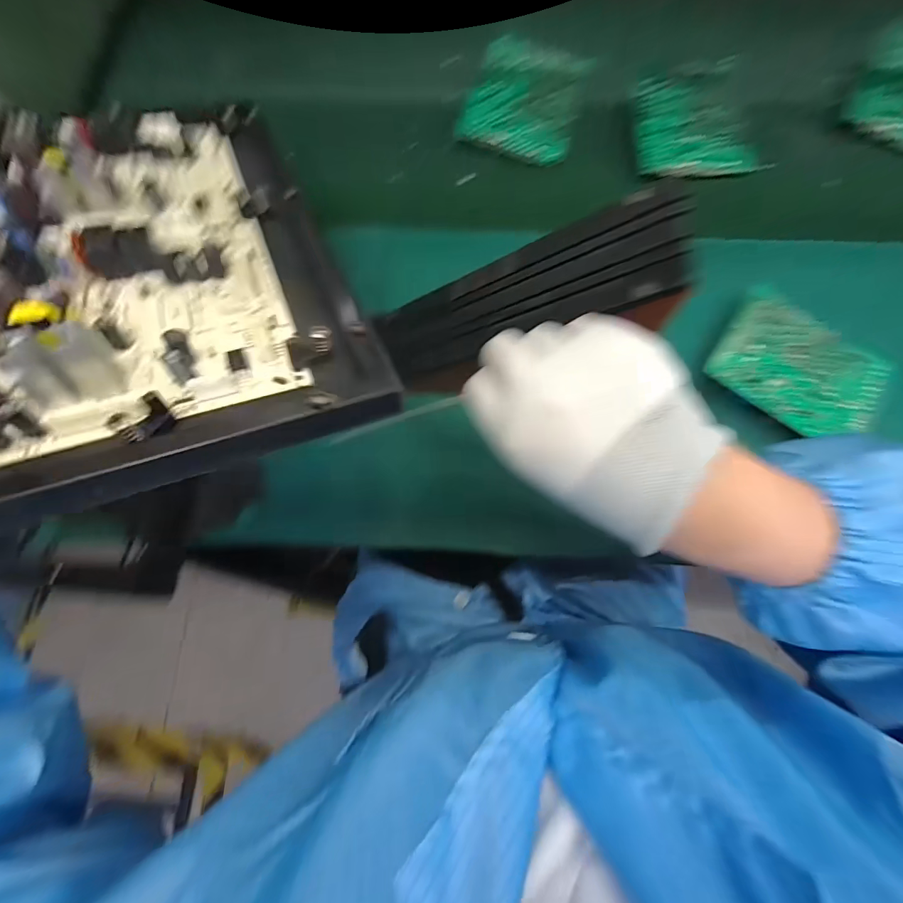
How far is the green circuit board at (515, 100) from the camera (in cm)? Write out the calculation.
Edge pixels: (539, 43), (503, 155)
Real span ~ 13.7 cm
Span in the image = sqrt((539 - 503)**2 + (155 - 43)**2) = 118 px
Focal length ~ 410 px
Distance = focal length * real span / span in the image = 410 * 13.7 / 118 = 47.6 cm
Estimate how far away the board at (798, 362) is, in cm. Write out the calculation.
Edge pixels: (726, 327), (875, 419)
Real span ~ 16.3 cm
Span in the image = sqrt((875 - 726)**2 + (419 - 327)**2) = 175 px
Distance = focal length * real span / span in the image = 410 * 16.3 / 175 = 38.2 cm
